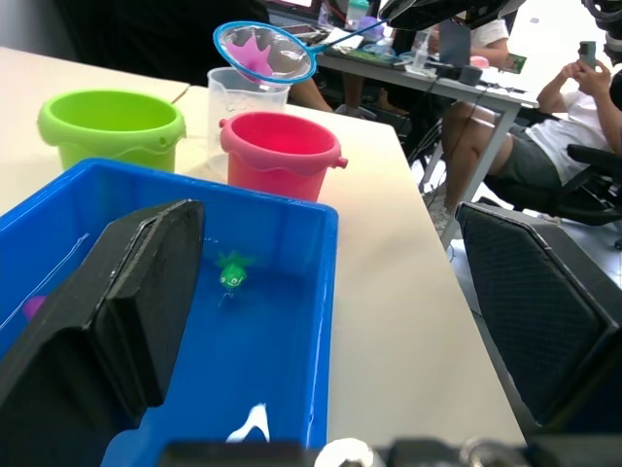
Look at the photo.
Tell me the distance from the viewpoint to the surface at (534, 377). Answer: About 7 centimeters from the camera.
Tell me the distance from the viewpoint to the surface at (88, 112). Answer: About 36 centimeters from the camera.
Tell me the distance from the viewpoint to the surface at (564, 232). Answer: About 7 centimeters from the camera.
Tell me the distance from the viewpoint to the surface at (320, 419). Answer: About 16 centimeters from the camera.
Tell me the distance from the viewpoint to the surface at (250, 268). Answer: About 31 centimeters from the camera.
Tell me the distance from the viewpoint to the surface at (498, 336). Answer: About 8 centimeters from the camera.
